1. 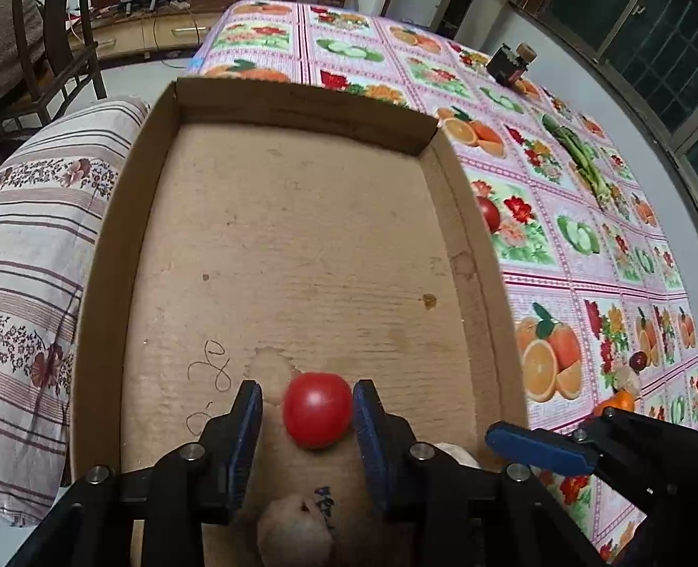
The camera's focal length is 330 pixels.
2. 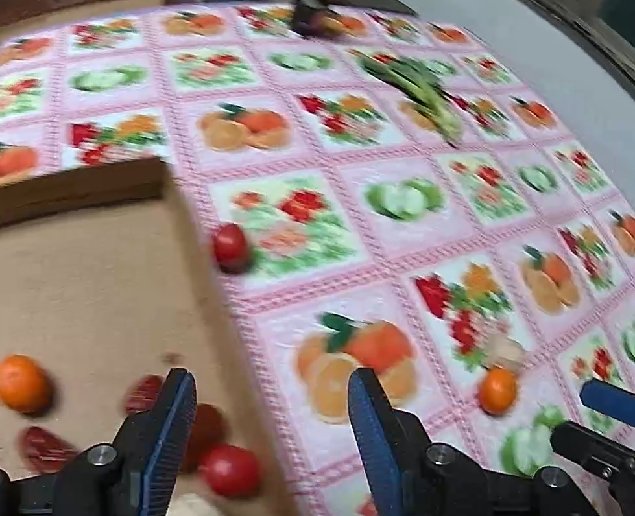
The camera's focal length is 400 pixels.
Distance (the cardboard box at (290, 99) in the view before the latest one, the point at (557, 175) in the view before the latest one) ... 349 mm
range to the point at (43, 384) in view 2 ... 177 mm
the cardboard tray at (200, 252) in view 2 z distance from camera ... 244 mm
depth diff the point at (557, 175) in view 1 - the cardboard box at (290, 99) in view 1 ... 147 mm
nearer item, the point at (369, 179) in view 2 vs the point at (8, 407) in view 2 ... the point at (8, 407) in view 2
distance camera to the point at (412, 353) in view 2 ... 284 mm
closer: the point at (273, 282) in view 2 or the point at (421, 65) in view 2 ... the point at (273, 282) in view 2
